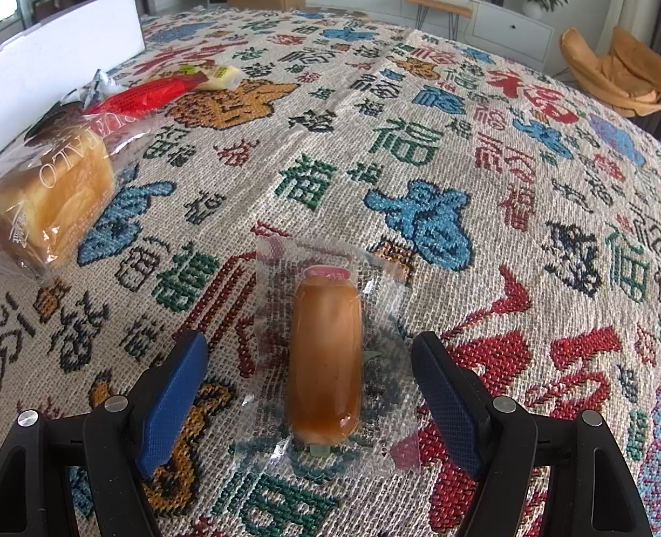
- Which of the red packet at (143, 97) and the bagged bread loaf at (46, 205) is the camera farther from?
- the red packet
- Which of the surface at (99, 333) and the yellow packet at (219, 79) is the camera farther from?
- the yellow packet at (219, 79)
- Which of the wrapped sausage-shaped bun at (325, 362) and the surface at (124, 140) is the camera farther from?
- the surface at (124, 140)
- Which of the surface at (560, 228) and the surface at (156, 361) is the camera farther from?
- the surface at (560, 228)
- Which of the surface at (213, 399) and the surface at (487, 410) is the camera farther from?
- the surface at (213, 399)
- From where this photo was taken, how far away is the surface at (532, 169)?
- 19.6 cm
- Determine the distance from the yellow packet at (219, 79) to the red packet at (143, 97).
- 6.9 cm
